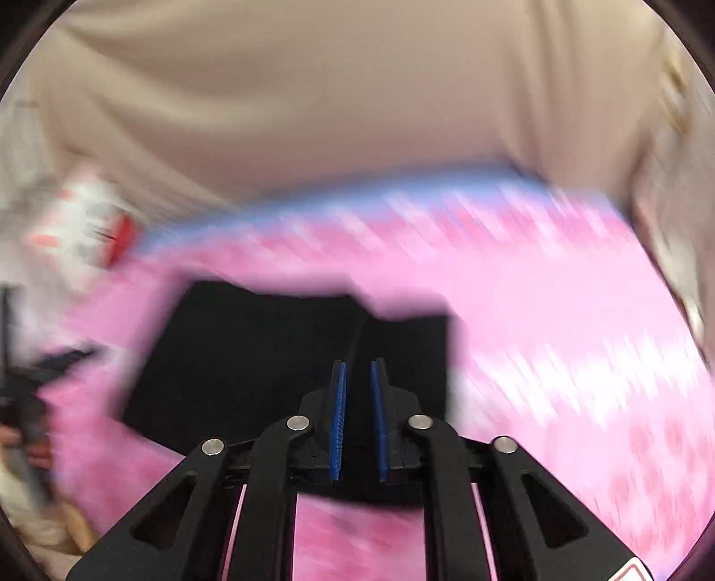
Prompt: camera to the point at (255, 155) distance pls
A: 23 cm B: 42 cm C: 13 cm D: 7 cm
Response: B

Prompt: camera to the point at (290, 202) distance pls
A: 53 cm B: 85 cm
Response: A

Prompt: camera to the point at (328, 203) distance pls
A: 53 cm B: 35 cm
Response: A

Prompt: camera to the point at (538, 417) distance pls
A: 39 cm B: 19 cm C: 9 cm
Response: B

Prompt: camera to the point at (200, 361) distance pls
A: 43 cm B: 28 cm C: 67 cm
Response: B

